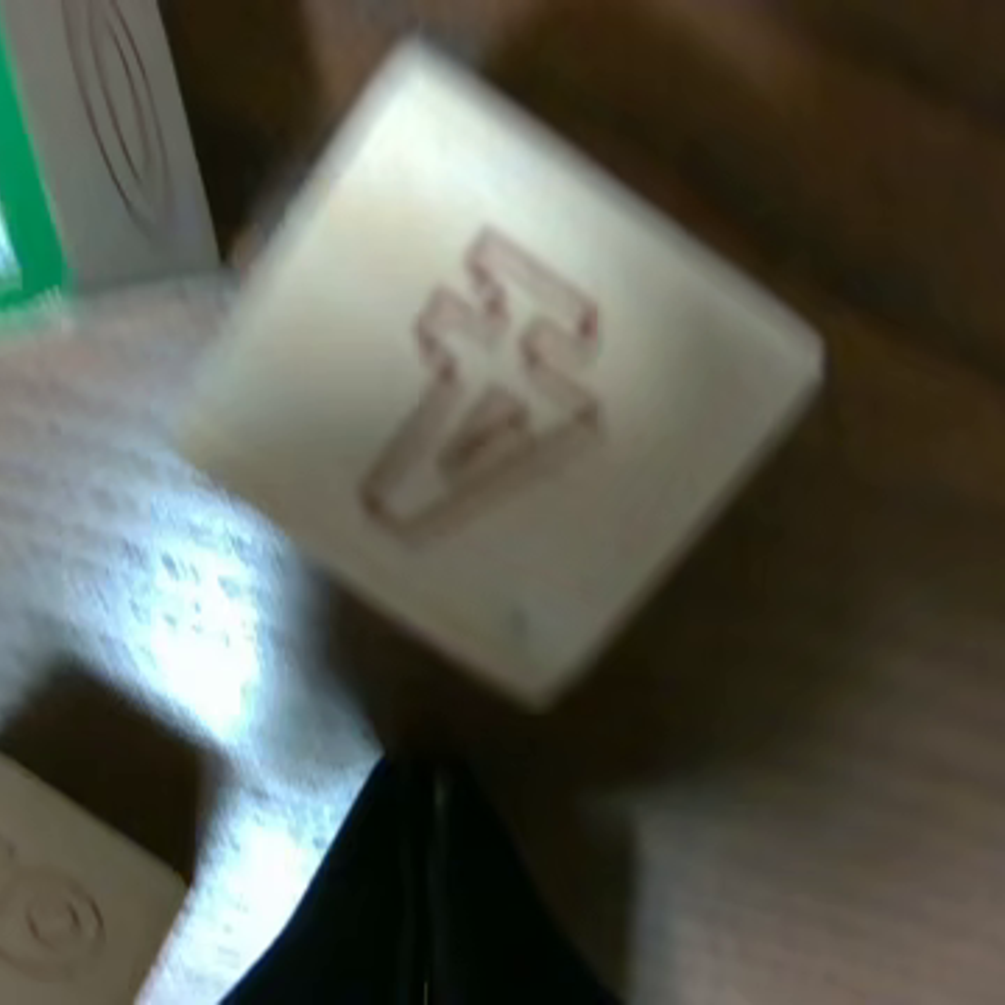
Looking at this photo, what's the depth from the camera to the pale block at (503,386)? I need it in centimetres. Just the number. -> 5.2
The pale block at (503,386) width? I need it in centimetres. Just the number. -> 3.0
